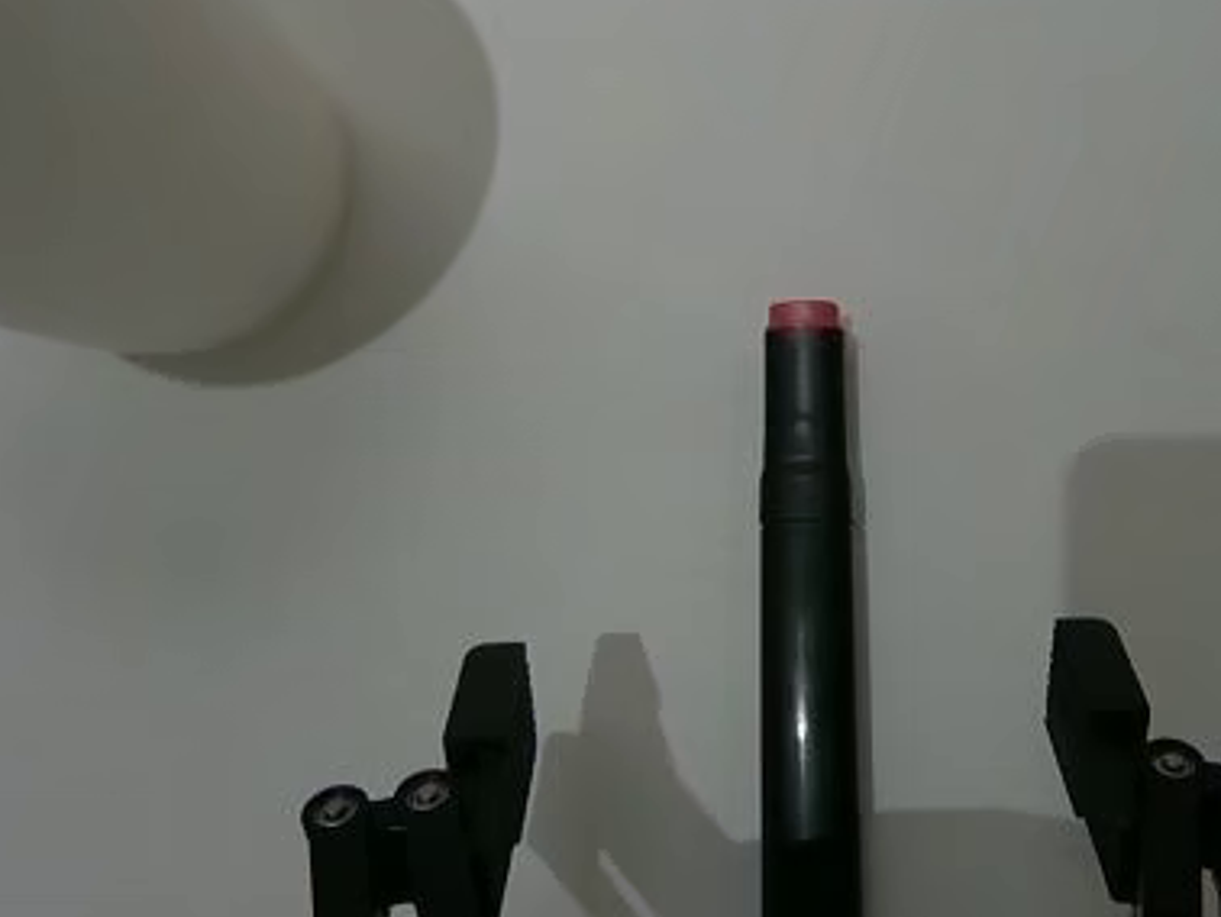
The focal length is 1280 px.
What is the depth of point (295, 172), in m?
0.21
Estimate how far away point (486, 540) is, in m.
0.22
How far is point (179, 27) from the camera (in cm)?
16.8
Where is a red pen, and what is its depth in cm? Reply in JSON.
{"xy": [802, 495], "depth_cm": 20.1}
